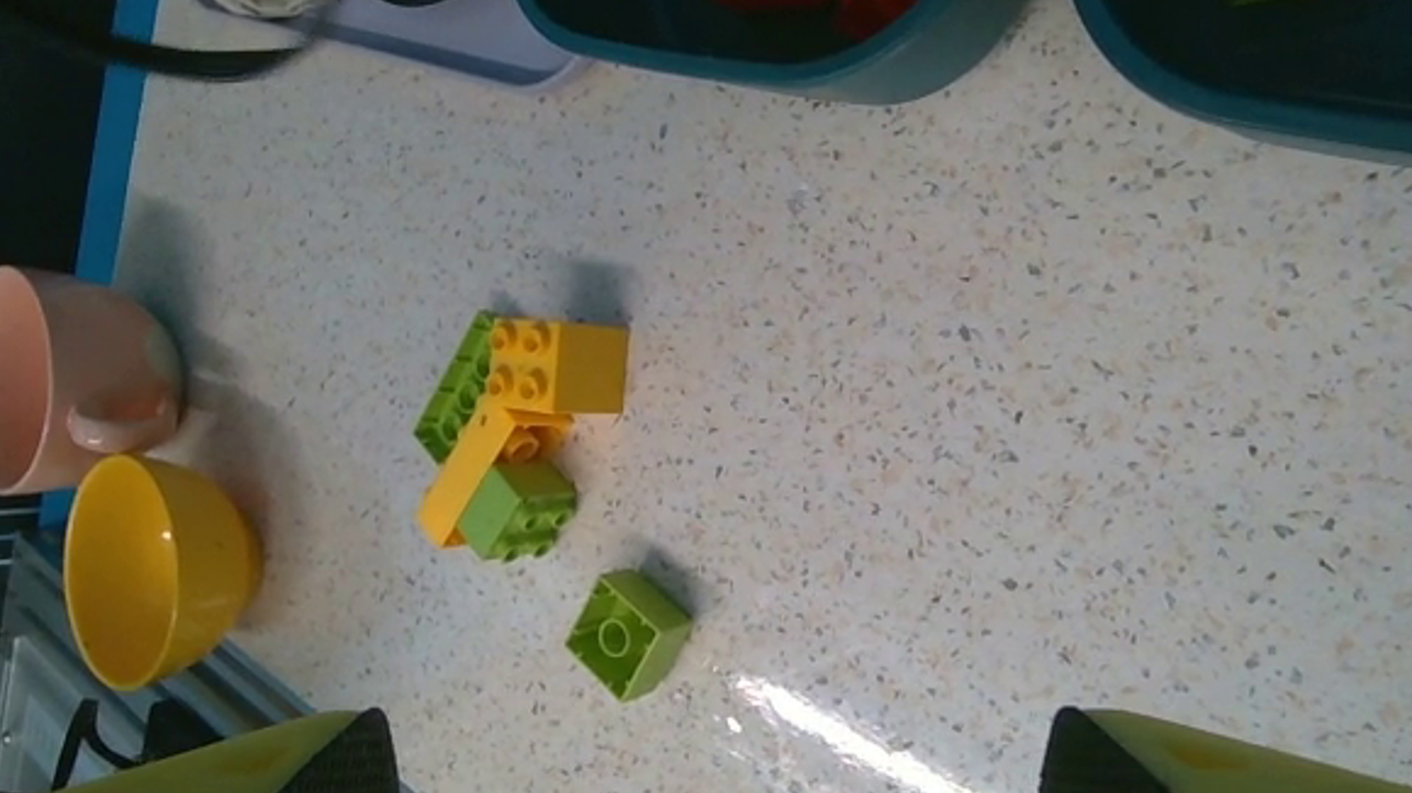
1. Looking at the frame, which way is the smaller green brick at pixel column 461, row 387 from the single-stud green brick at pixel column 629, row 636, up or down?
up
2. I'm curious, is the single-stud green brick at pixel column 629, row 636 narrower than 20 millimeters?
no
3. Move the smaller green brick at pixel column 461, row 387, not the camera: which way, horizontally, gets it centred in the image?
right
